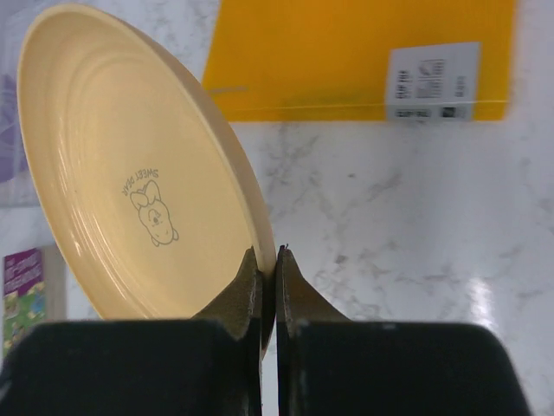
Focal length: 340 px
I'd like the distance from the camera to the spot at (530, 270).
26.2 cm
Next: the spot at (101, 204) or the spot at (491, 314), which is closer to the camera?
the spot at (101, 204)
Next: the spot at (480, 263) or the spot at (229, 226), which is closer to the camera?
the spot at (229, 226)
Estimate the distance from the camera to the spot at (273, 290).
9.5 cm
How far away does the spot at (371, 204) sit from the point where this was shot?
32.2 cm
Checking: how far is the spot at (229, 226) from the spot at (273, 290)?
6.4 cm
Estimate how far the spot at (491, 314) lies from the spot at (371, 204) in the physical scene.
13.2 cm
